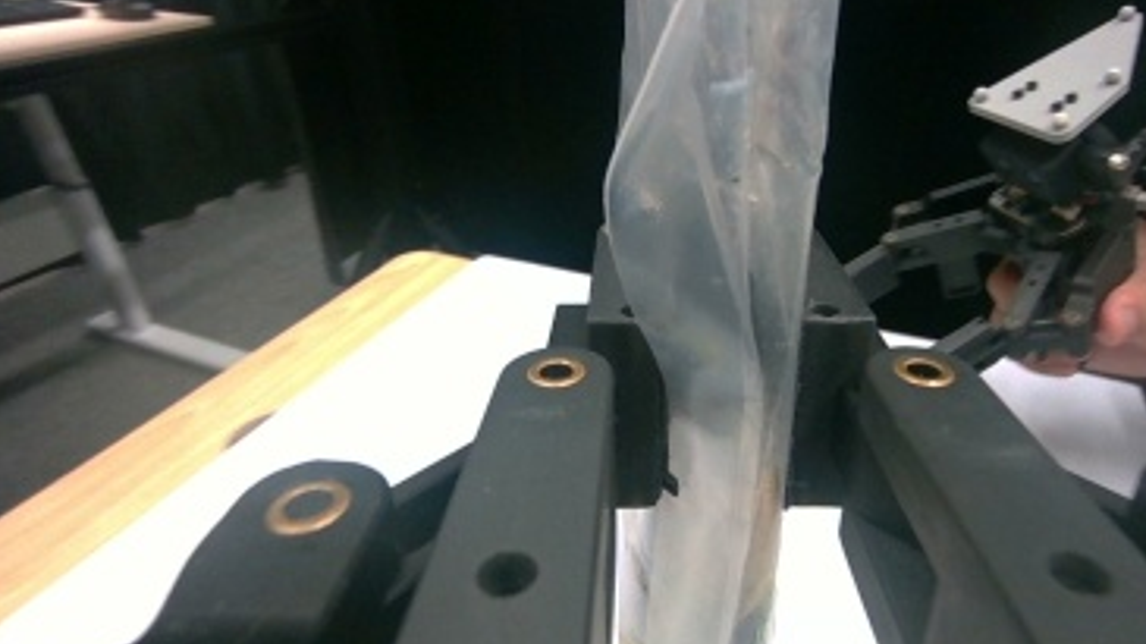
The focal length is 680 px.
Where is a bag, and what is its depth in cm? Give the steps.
Pixel: (733, 237)
Edges: (621, 285), (805, 305)
Apparent size = √((805 - 621)² + (305 - 285)²) = 185 px
Actual size ≈ 2.3 cm
Depth = focal length × actual size / apparent size = 680 × 2.3 / 185 = 8.5 cm
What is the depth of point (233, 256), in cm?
199.3
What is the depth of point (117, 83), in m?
1.915
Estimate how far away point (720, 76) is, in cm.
7.5
